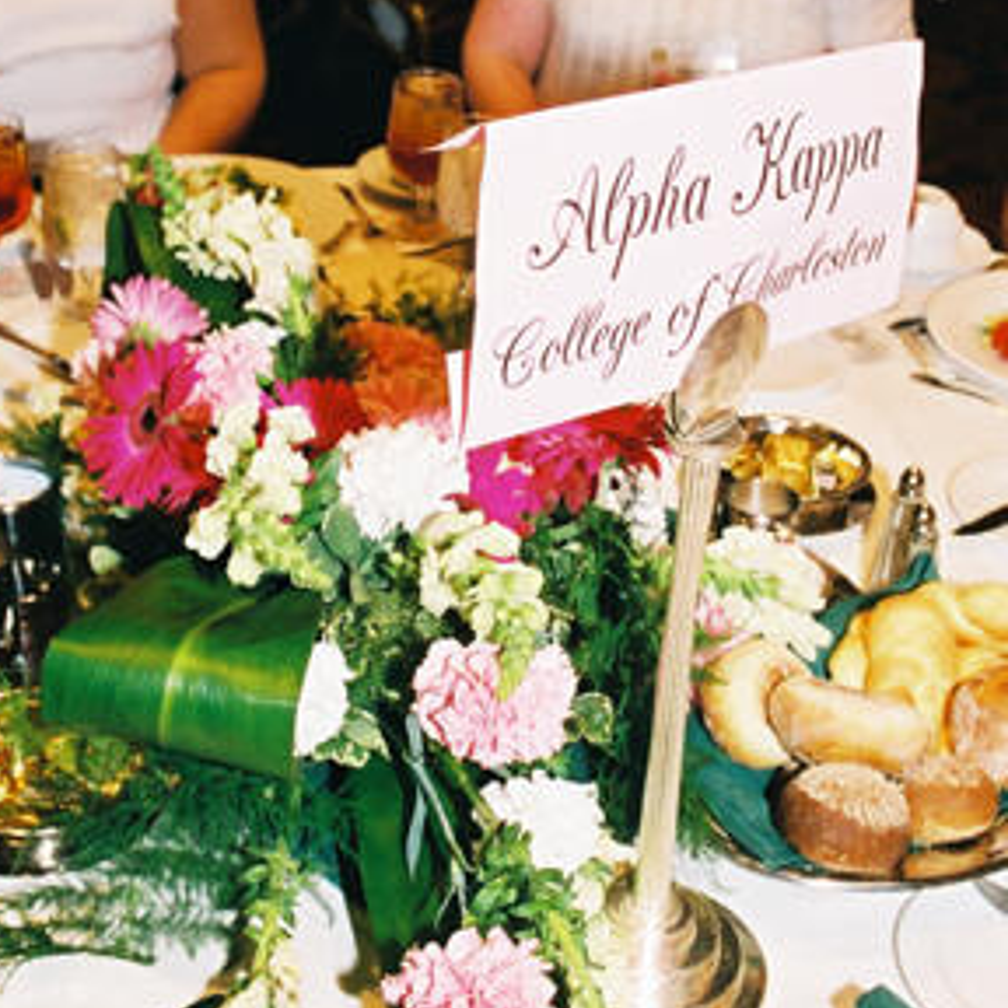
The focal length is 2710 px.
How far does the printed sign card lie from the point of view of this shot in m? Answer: 1.25 m
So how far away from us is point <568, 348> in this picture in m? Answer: 1.23 m
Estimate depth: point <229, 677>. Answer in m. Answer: 1.22 m
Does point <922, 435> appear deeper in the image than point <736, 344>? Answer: yes
